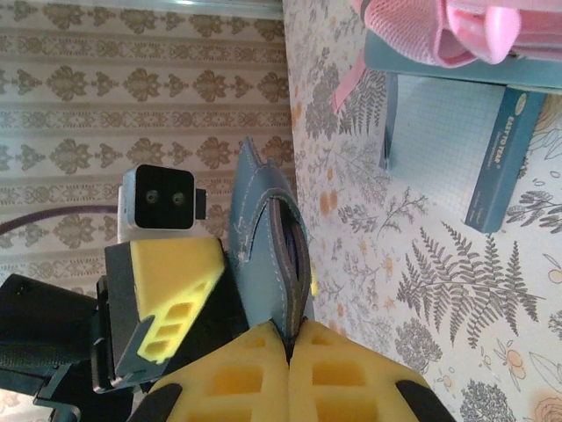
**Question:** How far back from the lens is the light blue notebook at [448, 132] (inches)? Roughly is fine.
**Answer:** 10 in.

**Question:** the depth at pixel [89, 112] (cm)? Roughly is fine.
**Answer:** 66 cm.

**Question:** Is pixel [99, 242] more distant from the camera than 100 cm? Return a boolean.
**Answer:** False

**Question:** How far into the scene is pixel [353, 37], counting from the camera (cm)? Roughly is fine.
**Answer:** 41 cm.

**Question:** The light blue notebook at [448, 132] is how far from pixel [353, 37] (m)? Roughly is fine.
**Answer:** 0.22 m.

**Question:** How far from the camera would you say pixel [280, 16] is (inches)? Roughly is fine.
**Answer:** 30 in.

